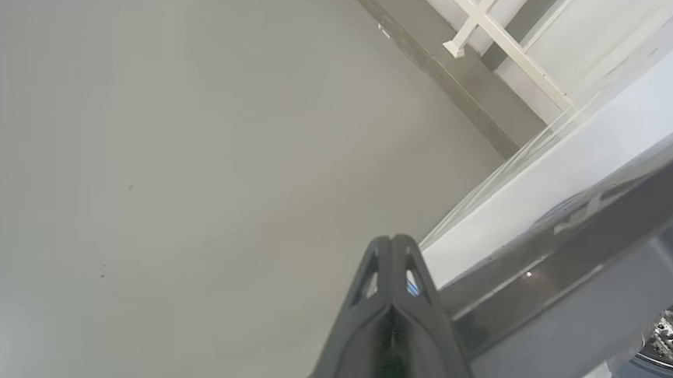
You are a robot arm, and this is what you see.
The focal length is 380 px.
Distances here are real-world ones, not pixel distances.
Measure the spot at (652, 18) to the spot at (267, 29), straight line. 1.052 metres.
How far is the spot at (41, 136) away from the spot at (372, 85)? 0.781 metres.
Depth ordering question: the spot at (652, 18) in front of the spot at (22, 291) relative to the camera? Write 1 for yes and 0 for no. 0
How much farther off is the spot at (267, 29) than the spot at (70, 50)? 0.259 metres.
